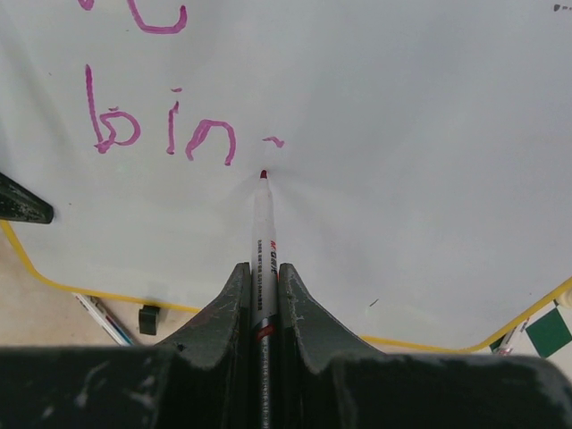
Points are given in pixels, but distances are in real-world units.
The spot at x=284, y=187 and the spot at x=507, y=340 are 0.285 m apart.
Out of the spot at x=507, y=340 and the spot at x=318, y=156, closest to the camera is the spot at x=318, y=156.
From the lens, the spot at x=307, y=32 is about 0.139 m away.
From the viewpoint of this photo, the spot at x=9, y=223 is 0.233 m away.
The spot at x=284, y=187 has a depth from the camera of 0.195 m.
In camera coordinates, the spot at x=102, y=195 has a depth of 0.207 m.
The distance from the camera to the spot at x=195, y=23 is 0.139 m.
